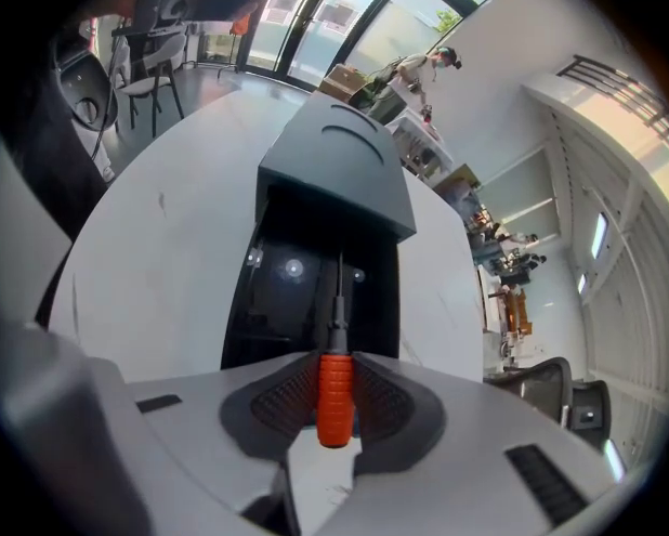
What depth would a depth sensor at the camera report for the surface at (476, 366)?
26.3 centimeters
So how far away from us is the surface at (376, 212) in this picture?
14.4 centimeters
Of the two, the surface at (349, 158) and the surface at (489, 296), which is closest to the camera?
The surface at (349, 158)
